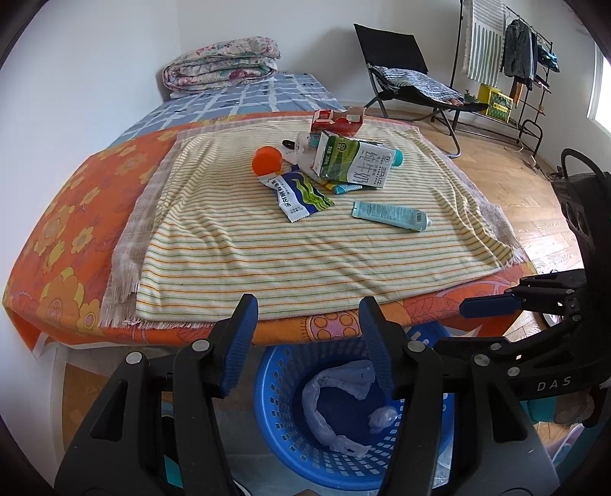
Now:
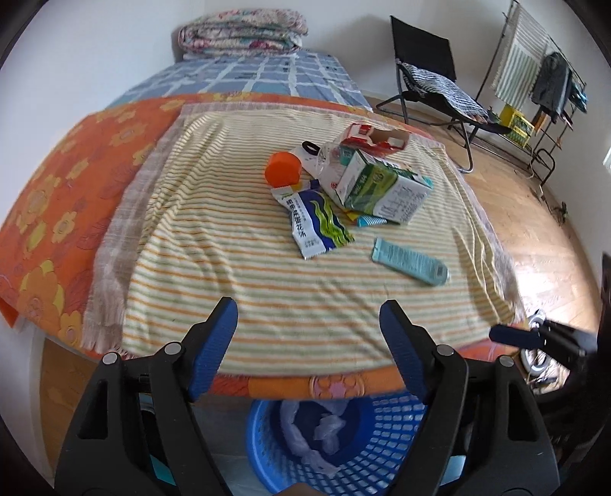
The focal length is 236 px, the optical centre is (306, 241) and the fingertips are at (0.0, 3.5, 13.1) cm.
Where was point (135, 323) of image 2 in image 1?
[148, 291]
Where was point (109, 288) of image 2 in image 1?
[126, 268]
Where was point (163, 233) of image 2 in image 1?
[171, 220]
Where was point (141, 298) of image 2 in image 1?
[154, 270]
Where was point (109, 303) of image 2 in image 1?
[125, 282]
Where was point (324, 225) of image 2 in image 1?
[305, 196]
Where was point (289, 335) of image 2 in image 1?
[282, 282]
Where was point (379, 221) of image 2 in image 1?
[355, 187]
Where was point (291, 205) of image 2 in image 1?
[275, 184]
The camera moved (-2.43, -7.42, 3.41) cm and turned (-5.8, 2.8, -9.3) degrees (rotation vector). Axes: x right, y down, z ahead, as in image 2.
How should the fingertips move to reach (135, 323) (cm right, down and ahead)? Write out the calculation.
In image 1: (148, 291)
Lens distortion: too large to triangulate
Estimated depth ~ 17.0 cm
Right of the camera ~ -16.3 cm
Down from the camera ~ 7.9 cm
Offset = (right, down, depth) - fingertips = (-16.3, 7.9, 17.0) - (0.0, 3.5, 13.1) = (-16.3, 4.4, 3.9) cm
Between the fingers? no
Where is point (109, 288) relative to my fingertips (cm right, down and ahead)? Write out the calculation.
In image 1: (126, 268)
Lens distortion: too large to triangulate
Estimated depth ~ 17.8 cm
Right of the camera ~ -20.6 cm
Down from the camera ~ 5.0 cm
Offset = (right, down, depth) - fingertips = (-20.6, 5.0, 17.8) - (0.0, 3.5, 13.1) = (-20.6, 1.5, 4.7) cm
Between the fingers? no
